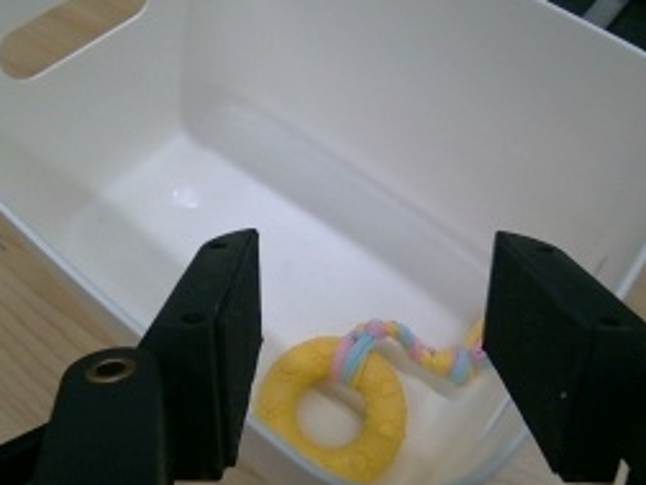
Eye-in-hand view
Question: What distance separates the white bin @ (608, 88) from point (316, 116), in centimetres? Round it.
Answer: around 17 cm

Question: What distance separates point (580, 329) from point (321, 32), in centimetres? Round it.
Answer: around 25 cm

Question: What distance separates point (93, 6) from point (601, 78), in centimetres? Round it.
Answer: around 38 cm

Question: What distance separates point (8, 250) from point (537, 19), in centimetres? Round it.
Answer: around 29 cm

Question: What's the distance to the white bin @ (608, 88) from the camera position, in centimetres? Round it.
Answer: around 21 cm

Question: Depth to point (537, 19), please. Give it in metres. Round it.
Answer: around 0.21 m

